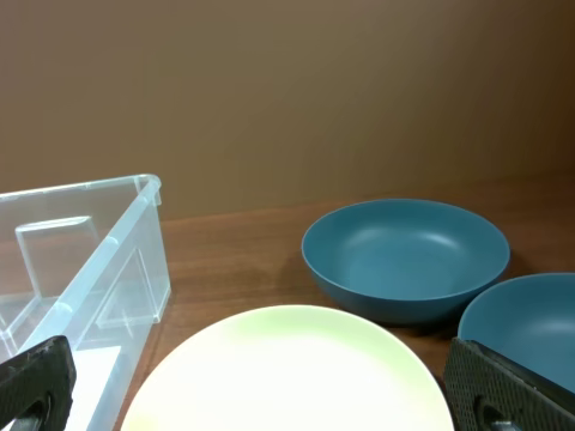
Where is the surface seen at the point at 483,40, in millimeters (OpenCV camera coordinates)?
(270, -242, 545)

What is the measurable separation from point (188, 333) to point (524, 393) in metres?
0.355

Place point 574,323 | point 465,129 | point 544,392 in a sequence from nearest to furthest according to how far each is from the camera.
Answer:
point 544,392 → point 574,323 → point 465,129

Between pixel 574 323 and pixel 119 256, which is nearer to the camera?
pixel 119 256

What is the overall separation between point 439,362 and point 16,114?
0.628m

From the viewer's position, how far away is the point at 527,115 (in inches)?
23.42

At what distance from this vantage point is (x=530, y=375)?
0.245 ft

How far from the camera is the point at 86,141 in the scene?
0.571m

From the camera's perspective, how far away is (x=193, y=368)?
29.5 cm

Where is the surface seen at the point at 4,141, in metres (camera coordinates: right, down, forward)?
(-0.429, -0.112, 0.564)

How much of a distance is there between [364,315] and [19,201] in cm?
40.6

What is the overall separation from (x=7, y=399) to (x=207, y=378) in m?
0.251

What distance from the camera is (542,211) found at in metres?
0.526

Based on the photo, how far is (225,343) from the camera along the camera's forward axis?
1.032 ft

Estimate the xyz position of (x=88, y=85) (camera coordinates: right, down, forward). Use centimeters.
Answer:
(-28.4, -18.5, 53.6)

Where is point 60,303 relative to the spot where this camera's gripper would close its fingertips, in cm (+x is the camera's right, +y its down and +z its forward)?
(-12.9, 1.7, 12.7)

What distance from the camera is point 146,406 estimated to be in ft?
0.850

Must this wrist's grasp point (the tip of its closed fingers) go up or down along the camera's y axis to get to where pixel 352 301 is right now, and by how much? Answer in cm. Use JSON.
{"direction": "down", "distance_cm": 4.1}

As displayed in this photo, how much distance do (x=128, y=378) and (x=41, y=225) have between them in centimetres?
22.0

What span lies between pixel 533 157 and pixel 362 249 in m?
0.361

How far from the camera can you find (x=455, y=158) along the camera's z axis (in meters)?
0.618

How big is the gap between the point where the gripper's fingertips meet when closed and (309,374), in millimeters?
247

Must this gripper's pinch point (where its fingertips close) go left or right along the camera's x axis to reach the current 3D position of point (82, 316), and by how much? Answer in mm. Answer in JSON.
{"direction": "left", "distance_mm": 121}

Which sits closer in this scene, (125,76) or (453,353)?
(453,353)

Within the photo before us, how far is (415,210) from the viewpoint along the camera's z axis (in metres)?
0.476

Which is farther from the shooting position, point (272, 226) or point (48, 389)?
point (272, 226)

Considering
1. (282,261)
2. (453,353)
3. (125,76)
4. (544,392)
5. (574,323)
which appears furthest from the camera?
(125,76)
